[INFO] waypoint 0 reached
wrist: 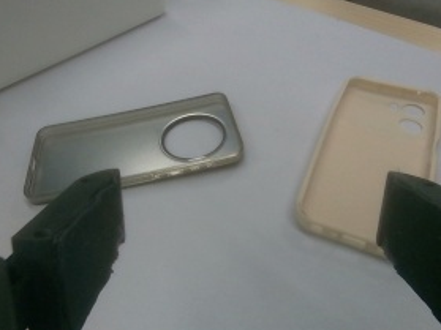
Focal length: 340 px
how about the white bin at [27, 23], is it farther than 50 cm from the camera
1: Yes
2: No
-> 2
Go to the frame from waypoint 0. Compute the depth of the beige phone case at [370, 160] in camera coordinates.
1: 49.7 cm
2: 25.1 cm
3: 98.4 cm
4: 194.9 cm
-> 2
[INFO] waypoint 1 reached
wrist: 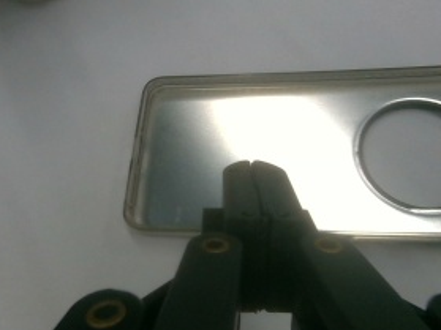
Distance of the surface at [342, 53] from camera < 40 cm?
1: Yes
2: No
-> 1
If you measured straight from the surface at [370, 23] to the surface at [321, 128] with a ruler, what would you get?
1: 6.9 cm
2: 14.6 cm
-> 1
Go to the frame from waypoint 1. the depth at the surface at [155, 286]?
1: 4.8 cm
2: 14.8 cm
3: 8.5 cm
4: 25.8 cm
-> 2
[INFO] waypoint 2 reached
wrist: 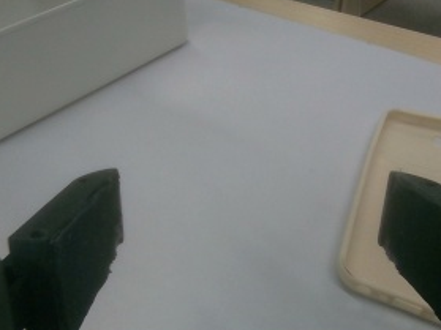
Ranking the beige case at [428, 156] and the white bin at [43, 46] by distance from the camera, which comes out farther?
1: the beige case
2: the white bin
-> 2
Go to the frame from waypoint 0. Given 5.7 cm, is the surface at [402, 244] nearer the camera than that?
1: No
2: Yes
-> 1
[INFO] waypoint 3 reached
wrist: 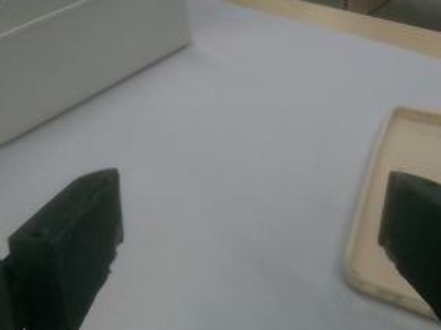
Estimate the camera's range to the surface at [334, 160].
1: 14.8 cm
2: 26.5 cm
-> 2
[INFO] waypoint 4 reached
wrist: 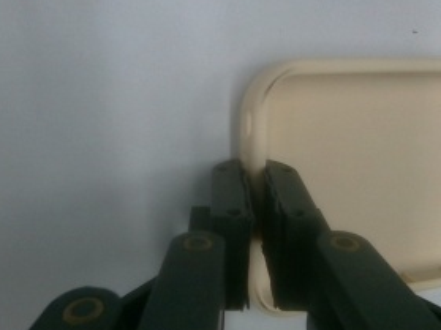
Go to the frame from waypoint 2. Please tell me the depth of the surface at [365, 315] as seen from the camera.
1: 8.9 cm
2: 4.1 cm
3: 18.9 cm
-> 3
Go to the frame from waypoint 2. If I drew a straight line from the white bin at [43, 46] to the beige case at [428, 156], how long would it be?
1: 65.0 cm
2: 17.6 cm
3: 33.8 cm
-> 3
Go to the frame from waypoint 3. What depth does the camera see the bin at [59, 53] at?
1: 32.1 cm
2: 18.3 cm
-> 1
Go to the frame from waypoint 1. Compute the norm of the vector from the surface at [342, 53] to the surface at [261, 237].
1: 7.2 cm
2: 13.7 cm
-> 2
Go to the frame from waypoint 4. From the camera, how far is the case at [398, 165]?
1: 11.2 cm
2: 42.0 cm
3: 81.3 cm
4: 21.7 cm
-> 1
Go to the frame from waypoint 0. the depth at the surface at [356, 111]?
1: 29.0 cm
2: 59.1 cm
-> 1
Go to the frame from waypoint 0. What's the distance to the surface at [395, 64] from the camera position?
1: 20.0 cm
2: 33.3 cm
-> 2
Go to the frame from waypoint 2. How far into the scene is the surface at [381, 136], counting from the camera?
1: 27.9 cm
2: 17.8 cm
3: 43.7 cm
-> 1
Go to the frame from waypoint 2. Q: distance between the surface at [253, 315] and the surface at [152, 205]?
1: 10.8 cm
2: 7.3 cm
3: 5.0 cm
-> 1
